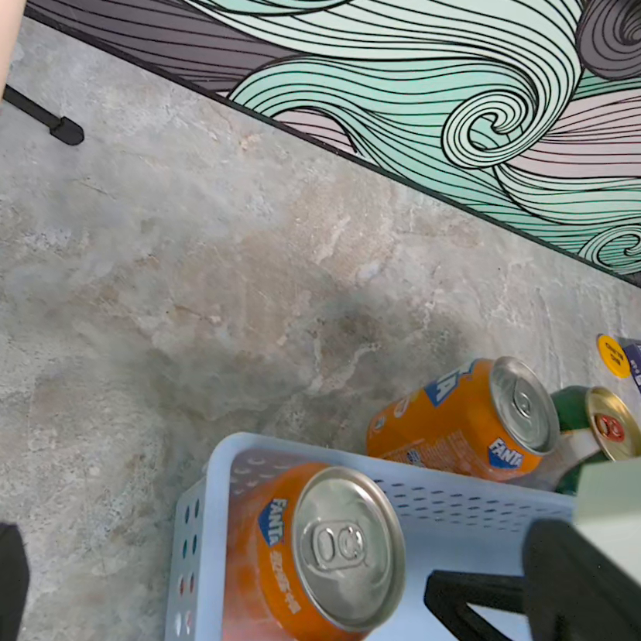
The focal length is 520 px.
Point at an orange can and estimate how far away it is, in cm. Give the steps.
Position in the image: (315, 544)
Opposite edges: (227, 557), (403, 557)
Size in the image = 403 - 227 = 176 px
Physical size ~ 7.2 cm
Distance from the camera = focal length * physical size / size in the image = 520 * 7.2 / 176 = 21.3 cm
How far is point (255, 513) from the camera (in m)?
0.21
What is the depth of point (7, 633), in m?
0.09
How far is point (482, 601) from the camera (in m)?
0.23
